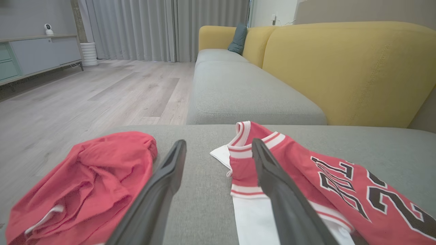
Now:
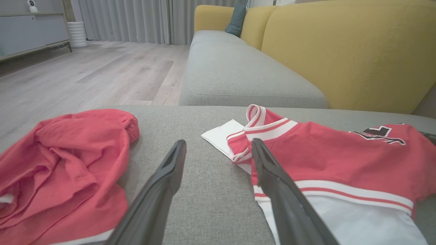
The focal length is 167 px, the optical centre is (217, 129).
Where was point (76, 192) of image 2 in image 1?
[115, 202]
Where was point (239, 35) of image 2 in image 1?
[241, 53]
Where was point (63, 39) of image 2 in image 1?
[76, 59]
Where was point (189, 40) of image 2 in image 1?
[194, 58]
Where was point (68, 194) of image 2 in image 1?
[110, 204]
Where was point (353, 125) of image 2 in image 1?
[346, 141]
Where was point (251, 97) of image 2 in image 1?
[253, 114]
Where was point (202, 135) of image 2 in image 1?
[211, 153]
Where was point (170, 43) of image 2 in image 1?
[176, 61]
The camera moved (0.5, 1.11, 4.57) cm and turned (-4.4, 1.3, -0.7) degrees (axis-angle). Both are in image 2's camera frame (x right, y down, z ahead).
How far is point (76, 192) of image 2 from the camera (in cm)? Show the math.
In image 1: (115, 202)
Lens distortion: too large to triangulate
Depth ≈ 15.1 cm
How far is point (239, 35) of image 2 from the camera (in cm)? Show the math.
In image 1: (241, 53)
Lens distortion: small
Without the rotation = (241, 53) rotated by (4.4, -1.3, 0.7) degrees = (239, 37)
Shift in y = 37 − 35 = 2 px, too small to triangulate
Depth ≈ 215.5 cm
